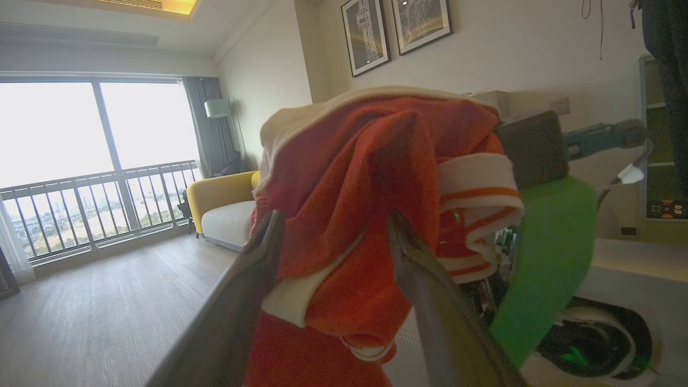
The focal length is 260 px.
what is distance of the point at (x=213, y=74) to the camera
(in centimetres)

308.2 centimetres from the camera.

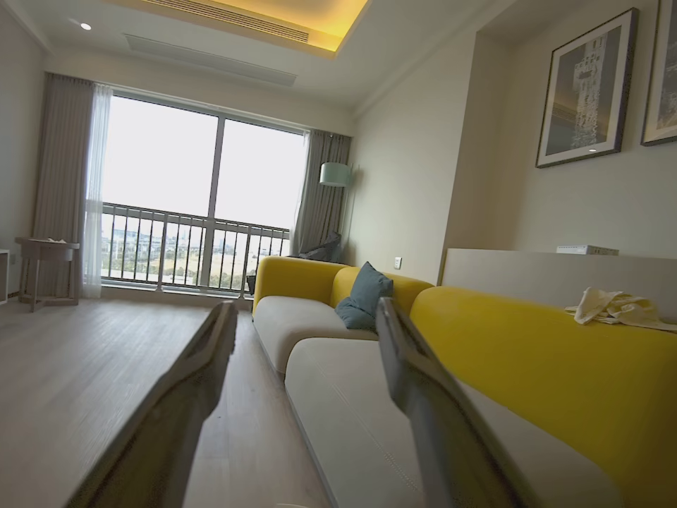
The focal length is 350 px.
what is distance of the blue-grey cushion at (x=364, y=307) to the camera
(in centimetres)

170.3 centimetres from the camera.

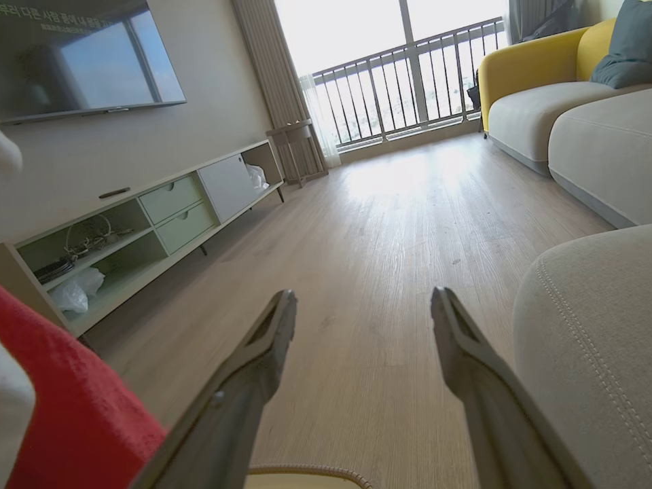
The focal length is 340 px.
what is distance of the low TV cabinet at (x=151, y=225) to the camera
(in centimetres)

145.4 centimetres from the camera.

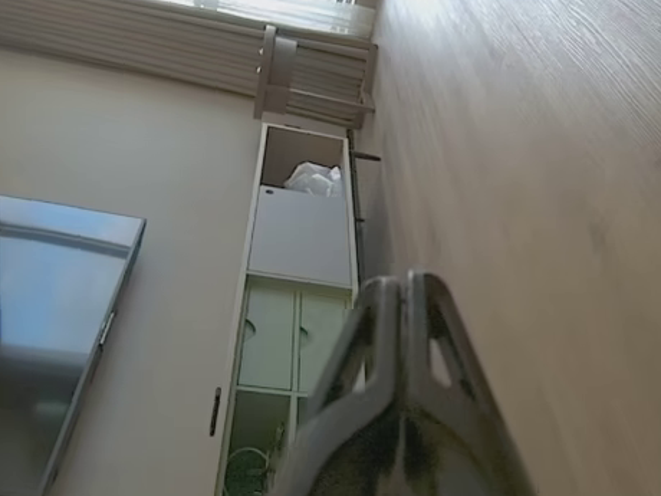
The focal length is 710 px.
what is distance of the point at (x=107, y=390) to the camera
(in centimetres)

196.1 centimetres from the camera.

